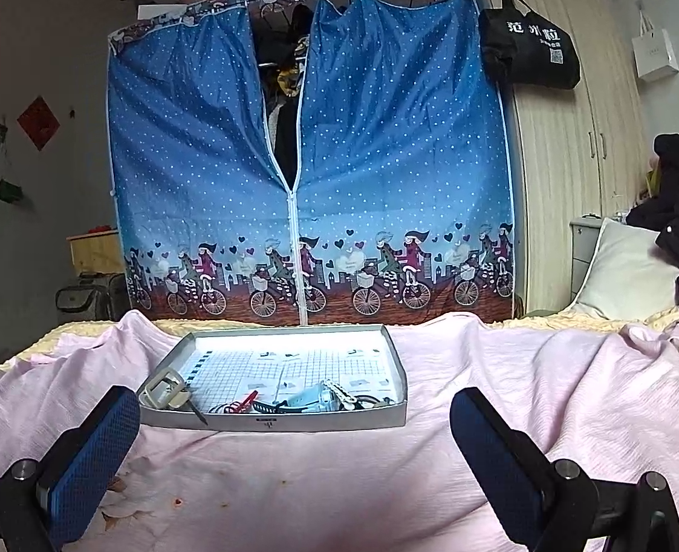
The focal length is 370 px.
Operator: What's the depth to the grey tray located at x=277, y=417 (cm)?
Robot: It's 39.7 centimeters away.
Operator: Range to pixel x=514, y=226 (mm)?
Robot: 1250 millimeters from the camera.
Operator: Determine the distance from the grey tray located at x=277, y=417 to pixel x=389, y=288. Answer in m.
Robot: Around 0.892 meters, point to point.
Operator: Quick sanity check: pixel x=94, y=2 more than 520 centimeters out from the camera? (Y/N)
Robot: N
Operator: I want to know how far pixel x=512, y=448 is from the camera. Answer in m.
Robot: Roughly 0.076 meters from the viewpoint.
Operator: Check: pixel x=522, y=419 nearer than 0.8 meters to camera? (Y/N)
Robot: Y
